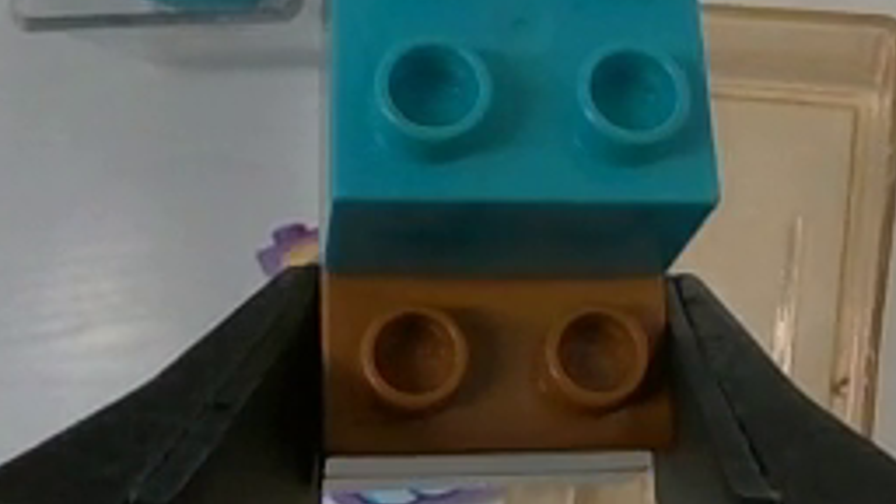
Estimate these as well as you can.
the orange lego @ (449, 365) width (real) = 0.015 m
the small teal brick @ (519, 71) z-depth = 0.111 m
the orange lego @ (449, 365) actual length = 0.029 m
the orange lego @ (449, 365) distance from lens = 0.119 m
